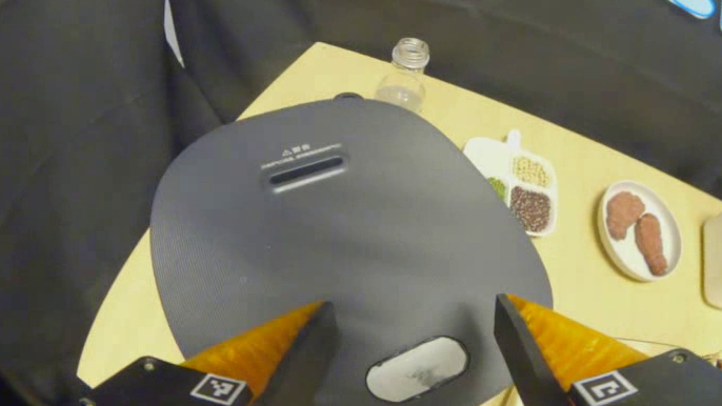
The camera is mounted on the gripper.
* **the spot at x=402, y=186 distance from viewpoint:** 22.6 cm.
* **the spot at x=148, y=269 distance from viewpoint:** 37.8 cm.
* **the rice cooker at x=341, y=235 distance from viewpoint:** 21.0 cm.
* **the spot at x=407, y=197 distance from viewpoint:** 22.3 cm.
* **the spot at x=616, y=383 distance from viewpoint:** 6.1 cm.
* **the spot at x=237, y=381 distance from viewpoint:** 9.0 cm.
